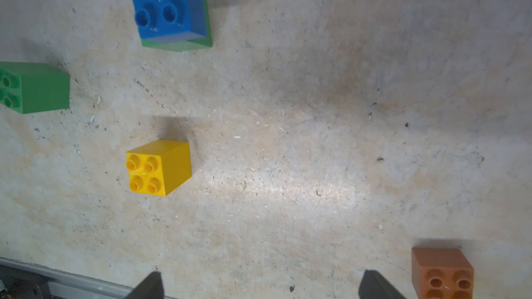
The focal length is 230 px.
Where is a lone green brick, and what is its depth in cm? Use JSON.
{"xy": [35, 87], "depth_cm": 19.9}
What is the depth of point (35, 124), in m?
0.253
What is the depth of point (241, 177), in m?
0.202
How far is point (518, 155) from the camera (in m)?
0.146
